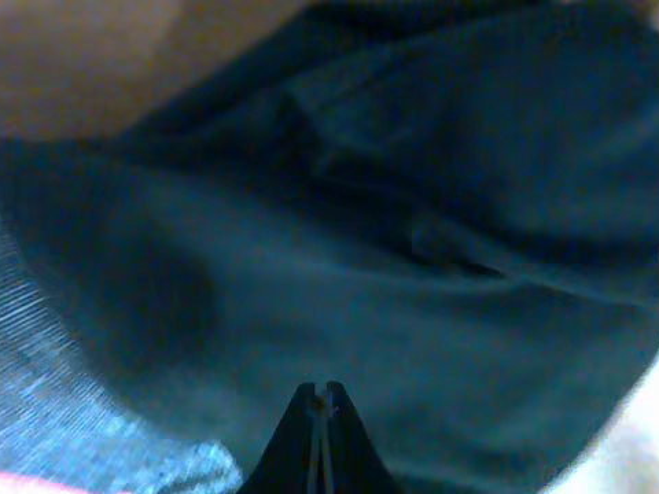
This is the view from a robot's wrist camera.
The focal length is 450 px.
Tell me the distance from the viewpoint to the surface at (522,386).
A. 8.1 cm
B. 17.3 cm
B
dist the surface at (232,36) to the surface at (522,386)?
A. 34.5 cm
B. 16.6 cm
B
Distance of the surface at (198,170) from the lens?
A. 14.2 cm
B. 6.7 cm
A
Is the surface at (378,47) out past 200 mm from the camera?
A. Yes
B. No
B
